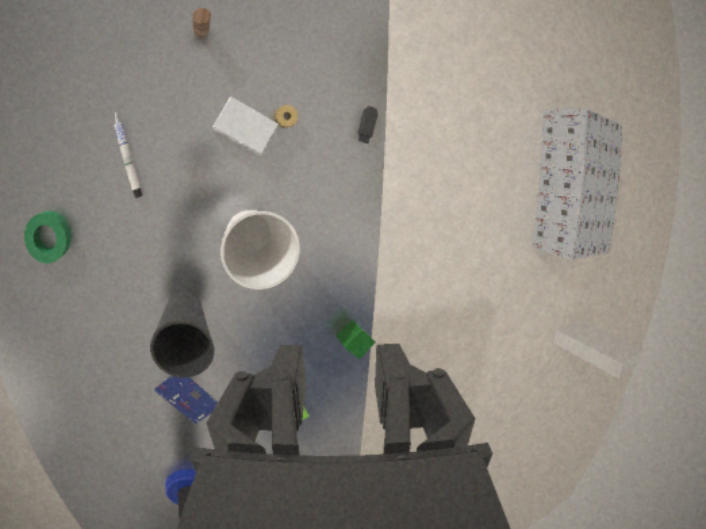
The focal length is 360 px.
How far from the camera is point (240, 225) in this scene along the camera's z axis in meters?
0.411

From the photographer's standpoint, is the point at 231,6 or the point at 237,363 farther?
the point at 237,363

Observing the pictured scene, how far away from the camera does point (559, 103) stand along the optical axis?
1675mm

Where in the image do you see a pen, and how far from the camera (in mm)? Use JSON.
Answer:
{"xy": [127, 157], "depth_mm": 330}

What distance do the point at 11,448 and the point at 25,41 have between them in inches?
72.28

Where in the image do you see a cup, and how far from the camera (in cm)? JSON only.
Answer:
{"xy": [259, 249], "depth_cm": 42.9}

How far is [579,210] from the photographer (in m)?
1.533

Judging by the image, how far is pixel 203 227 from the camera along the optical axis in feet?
1.304

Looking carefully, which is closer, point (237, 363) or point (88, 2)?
point (88, 2)

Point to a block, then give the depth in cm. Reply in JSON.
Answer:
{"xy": [245, 126], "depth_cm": 36.4}

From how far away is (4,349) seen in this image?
0.318 meters

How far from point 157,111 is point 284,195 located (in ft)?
0.603

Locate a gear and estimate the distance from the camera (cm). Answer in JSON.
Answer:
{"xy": [288, 112], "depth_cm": 38.7}

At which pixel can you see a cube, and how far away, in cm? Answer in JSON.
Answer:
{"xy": [356, 340], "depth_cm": 48.8}

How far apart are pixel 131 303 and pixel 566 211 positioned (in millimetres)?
1847

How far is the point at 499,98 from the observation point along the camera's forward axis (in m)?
1.493

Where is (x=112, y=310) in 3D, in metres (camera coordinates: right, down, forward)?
(-0.295, 0.062, 0.376)

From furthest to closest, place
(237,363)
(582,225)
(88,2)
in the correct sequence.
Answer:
1. (582,225)
2. (237,363)
3. (88,2)

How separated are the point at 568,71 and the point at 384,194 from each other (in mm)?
1461

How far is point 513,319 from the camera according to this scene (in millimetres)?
1956

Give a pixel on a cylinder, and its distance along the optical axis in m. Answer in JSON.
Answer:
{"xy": [200, 20], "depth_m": 0.291}

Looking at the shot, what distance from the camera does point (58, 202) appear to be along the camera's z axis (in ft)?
1.033

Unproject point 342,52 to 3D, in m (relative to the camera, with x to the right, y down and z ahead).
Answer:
(-0.011, -0.267, 0.400)
